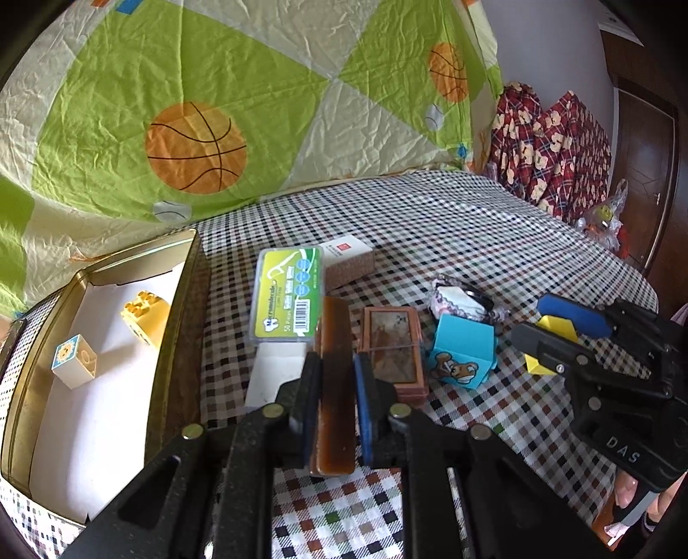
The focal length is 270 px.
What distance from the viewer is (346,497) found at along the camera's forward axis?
0.346 ft

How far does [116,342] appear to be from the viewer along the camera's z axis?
0.609 feet

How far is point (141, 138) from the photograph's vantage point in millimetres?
248

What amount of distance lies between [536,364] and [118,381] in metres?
0.30

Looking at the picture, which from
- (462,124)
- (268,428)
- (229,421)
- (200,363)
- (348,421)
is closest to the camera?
(268,428)

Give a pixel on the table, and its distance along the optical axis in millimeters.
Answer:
(473,241), 294 millimeters

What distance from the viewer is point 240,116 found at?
30.8cm

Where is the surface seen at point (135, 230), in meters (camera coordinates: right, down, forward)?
(-0.339, -0.107, 0.340)

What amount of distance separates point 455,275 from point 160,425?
0.868 feet

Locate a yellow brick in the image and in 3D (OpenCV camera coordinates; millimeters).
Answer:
(144, 316), at (-142, 17, 157)

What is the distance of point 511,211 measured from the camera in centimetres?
37.9

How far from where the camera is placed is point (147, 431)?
0.272 ft

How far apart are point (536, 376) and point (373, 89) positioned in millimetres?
496

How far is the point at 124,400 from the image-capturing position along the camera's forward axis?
14.0cm

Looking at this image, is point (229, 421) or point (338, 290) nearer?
point (229, 421)

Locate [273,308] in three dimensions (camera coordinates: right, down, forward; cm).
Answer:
(-4.3, 1.0, 17.4)

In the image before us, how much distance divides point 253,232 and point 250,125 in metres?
0.17

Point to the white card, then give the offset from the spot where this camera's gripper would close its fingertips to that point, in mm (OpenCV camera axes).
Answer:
[275, 370], offset (-36, 11, 18)

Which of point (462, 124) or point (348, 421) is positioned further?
point (462, 124)

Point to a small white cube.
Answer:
[74,360]

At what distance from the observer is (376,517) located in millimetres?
95

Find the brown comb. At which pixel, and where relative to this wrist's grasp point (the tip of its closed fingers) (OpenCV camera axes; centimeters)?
(334,366), offset (0.0, -0.1, -1.1)

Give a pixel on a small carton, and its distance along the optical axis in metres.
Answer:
[348,262], 0.231 metres
